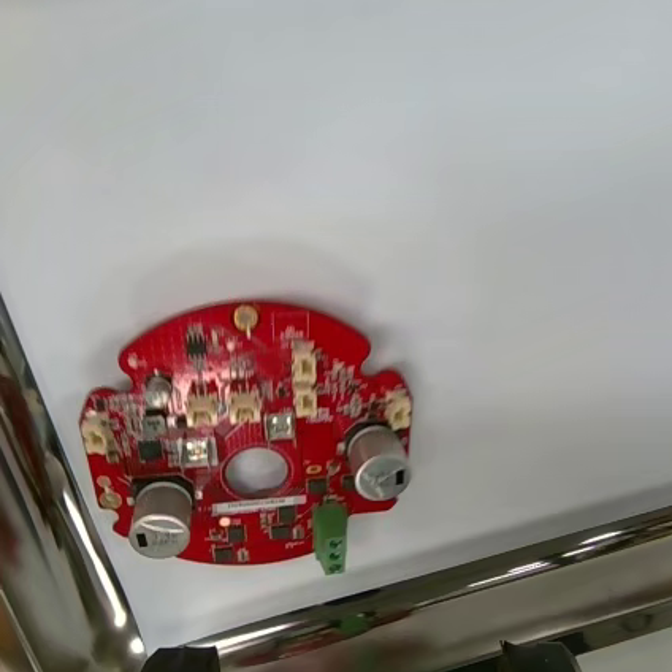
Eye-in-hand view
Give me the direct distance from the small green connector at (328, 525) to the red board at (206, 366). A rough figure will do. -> about 0.06 m
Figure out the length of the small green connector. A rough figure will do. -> about 0.02 m
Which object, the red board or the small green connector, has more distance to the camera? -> the small green connector
